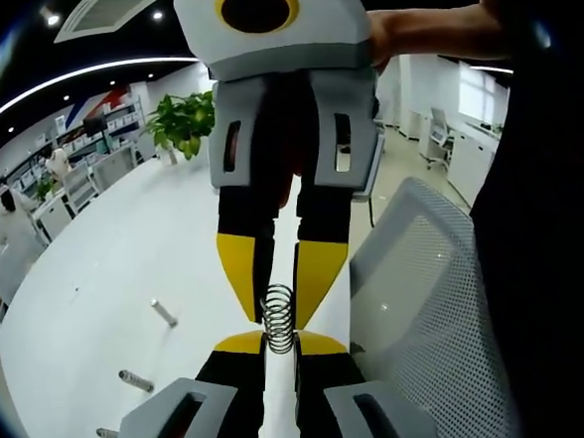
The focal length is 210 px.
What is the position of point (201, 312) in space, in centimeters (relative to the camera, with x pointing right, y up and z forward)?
(-13.1, -13.3, 26.1)

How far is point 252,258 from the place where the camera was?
0.09 metres

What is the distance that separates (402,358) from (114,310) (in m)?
0.46

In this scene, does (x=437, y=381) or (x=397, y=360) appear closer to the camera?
(x=437, y=381)

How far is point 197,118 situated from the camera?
624 mm

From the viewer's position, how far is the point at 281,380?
0.18 m

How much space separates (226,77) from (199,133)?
0.71m

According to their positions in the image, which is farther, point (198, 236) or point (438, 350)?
point (198, 236)

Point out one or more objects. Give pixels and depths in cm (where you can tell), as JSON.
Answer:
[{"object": "mesh chair", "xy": [437, 317]}, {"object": "spring", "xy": [278, 319], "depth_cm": 9.6}]

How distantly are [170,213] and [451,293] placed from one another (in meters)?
0.61

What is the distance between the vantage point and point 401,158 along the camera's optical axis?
293.5 cm

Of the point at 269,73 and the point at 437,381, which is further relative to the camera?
the point at 437,381

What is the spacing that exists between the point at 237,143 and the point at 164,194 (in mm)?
662

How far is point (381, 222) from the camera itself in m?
0.28

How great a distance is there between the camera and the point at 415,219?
0.23 m

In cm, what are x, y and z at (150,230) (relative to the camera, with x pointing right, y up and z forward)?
(-35.6, -2.3, 44.3)

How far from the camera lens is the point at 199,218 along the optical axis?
46.7cm

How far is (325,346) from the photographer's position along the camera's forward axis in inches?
3.26
